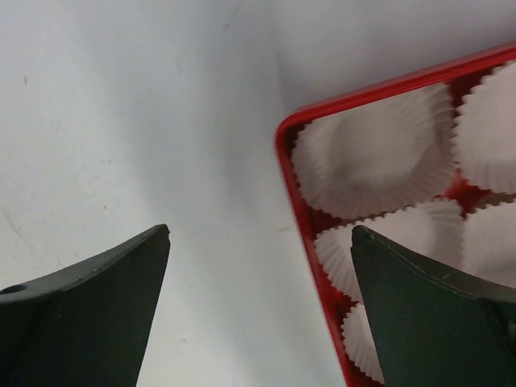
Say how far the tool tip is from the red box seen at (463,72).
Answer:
4.8 inches.
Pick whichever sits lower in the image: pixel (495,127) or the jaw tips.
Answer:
The jaw tips.
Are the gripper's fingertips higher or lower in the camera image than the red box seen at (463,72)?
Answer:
Lower.
